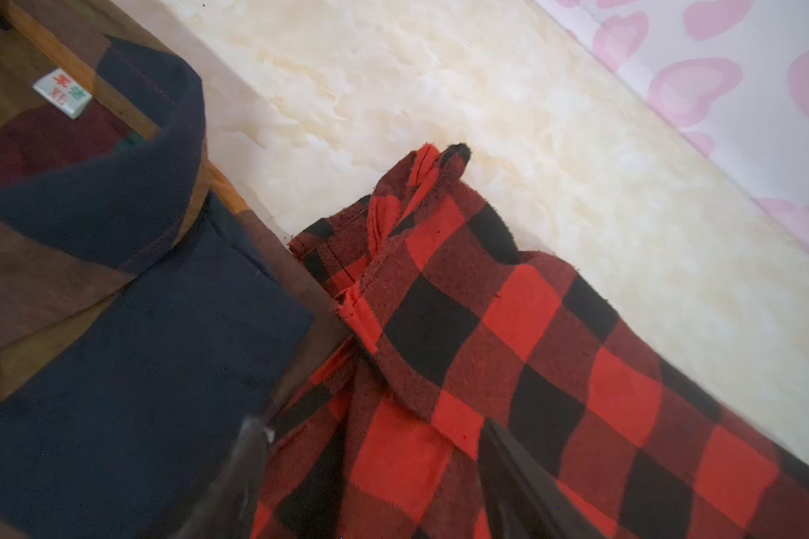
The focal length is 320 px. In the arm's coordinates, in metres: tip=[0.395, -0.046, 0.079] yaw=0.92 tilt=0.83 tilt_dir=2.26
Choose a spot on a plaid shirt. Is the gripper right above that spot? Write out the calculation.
Plaid shirt: pixel (125, 365)
Spot straight below the gripper: (339, 420)
Offset right in the picture ~ -0.082 m
Offset up in the picture ~ 0.022 m
Picture right, in the arm's axes = (cos(yaw), sin(yaw)) = (cos(0.92), sin(0.92)) = (0.606, 0.796)
Picture up, in the arm's axes = (-sin(yaw), cos(yaw)) = (-0.796, 0.606)
Move = offset right * picture right + offset up * picture up = -0.082 * (0.606, 0.796) + 0.022 * (-0.796, 0.606) = (-0.067, -0.052) m
New position = tip + move = (0.395, -0.046) + (-0.067, -0.052) = (0.328, -0.098) m
Length of the move = sqrt((-0.067)**2 + (-0.052)**2) = 0.085 m
Lined up (within 0.02 m)? 0.085 >= 0.02, so no
